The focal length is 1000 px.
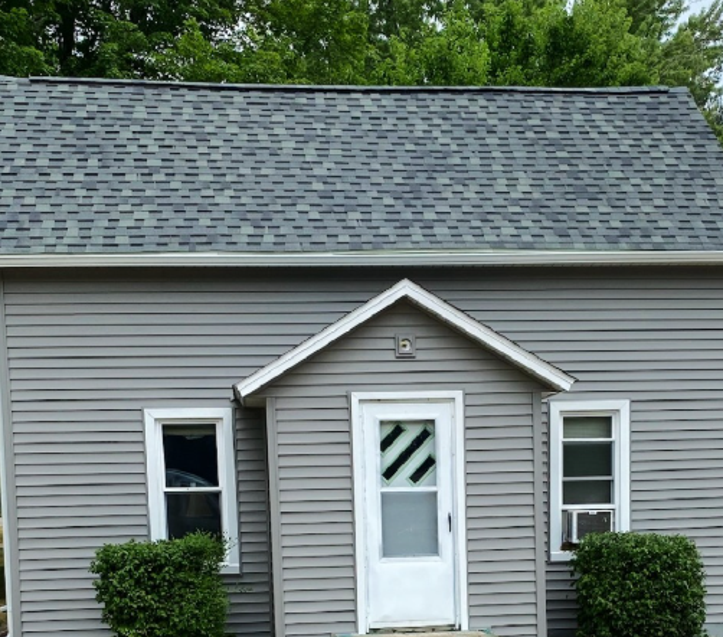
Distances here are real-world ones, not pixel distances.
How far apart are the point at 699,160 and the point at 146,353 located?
6.81 meters

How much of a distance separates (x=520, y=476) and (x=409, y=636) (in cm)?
185

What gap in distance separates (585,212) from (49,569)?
6713mm

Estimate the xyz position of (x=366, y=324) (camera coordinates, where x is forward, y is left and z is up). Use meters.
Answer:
(9.53, -0.05, -0.06)

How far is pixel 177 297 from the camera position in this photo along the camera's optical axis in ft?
33.4

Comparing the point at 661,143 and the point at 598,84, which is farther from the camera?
the point at 598,84

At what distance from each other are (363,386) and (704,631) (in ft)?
14.9

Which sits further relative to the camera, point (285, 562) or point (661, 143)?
point (661, 143)

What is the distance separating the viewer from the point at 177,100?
12.3 metres

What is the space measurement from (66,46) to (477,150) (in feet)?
40.7

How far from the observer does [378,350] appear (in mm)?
9570

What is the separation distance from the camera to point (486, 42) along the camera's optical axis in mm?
23067

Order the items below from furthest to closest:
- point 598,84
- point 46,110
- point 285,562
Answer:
point 598,84, point 46,110, point 285,562

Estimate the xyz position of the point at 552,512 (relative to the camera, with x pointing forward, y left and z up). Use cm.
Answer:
(1059, -203, -206)

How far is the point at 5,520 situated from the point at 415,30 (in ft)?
78.0

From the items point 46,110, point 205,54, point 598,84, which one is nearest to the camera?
point 46,110

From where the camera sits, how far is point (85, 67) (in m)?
20.1

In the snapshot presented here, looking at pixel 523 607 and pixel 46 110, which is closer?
pixel 523 607

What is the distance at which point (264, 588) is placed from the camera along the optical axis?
1019cm

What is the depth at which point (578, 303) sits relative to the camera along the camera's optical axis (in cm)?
1066

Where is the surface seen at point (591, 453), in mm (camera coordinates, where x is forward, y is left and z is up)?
(10768, -2486, -1457)

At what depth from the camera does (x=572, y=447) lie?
10754 mm

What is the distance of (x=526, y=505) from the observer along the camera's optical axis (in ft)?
31.7
